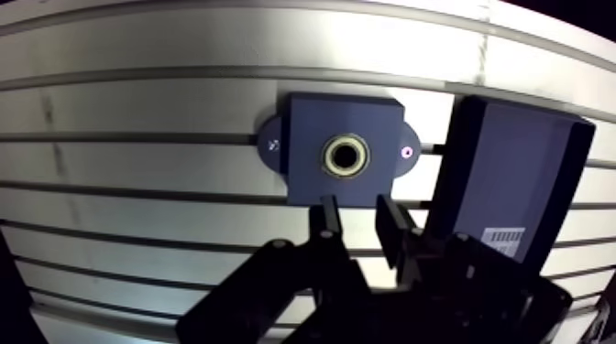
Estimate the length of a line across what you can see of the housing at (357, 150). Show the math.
Physical size ≈ 12.0 cm
Endpoints: (256, 147), (420, 153)
Size in the image = √((420 - 256)² + (153 - 147)²) = 164 px
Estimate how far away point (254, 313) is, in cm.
10.6
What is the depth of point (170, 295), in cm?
32.3
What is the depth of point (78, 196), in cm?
27.6
